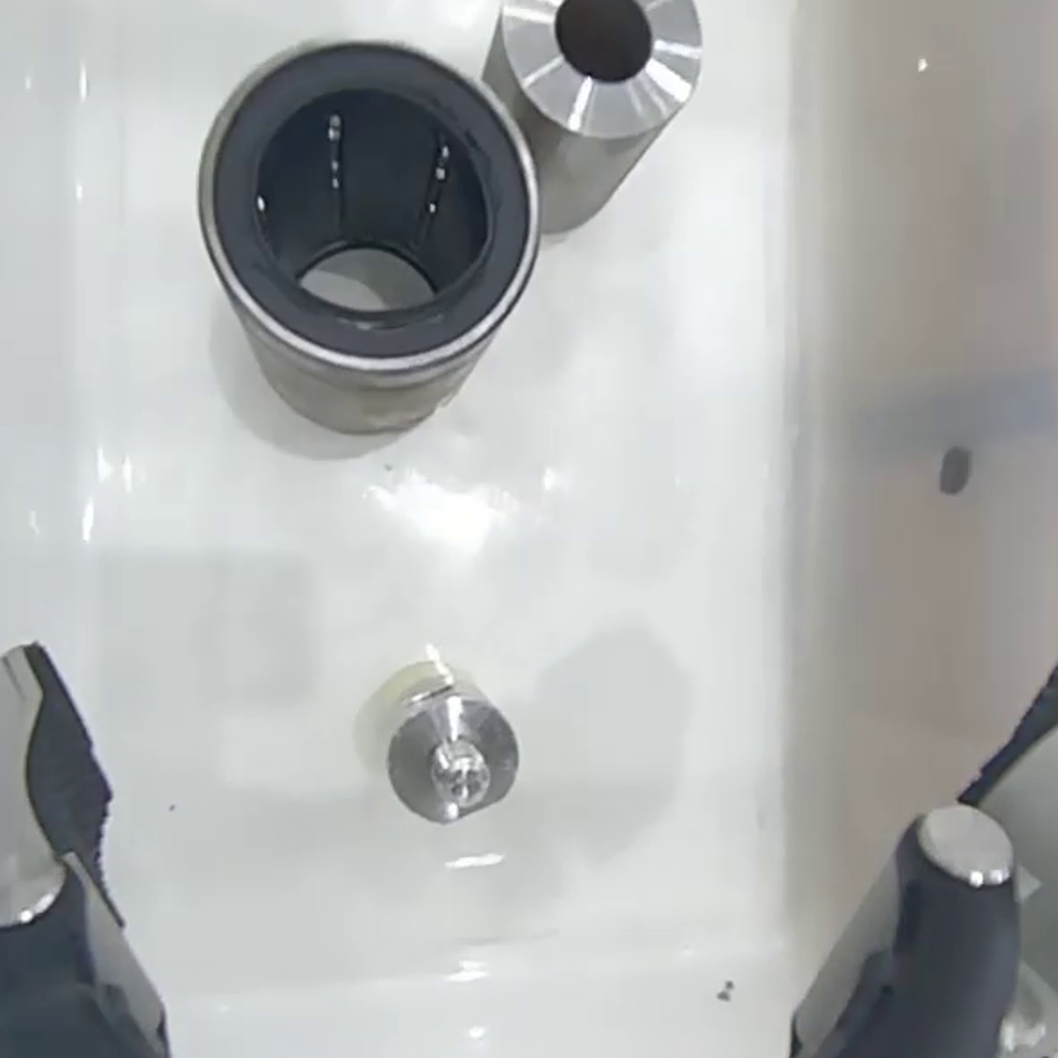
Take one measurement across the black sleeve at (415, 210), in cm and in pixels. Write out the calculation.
Actual size ≈ 5.1 cm
Edge pixels: (227, 295), (531, 158)
Size in pixels = √((531 - 227)² + (295 - 158)²) = 333 px
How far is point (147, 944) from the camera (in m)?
0.20
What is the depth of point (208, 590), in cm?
19.4
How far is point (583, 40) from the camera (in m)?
0.15
